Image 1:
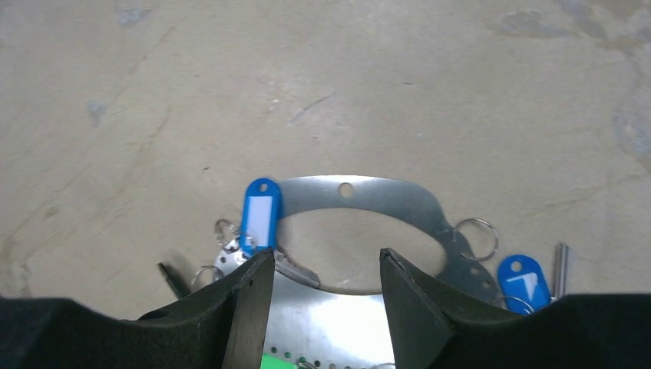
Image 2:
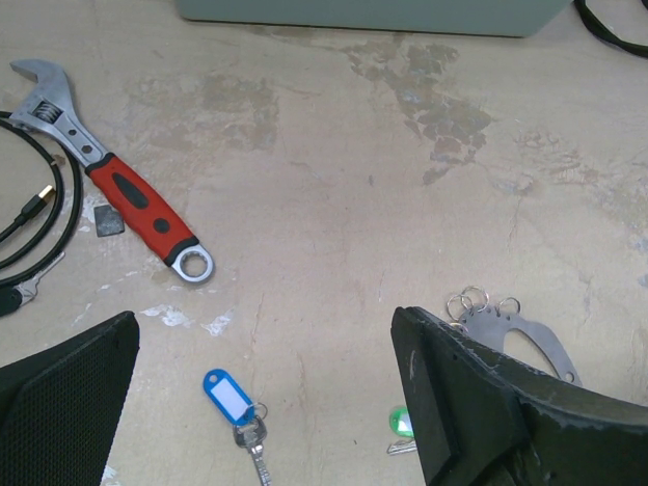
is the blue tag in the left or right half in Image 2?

Left.

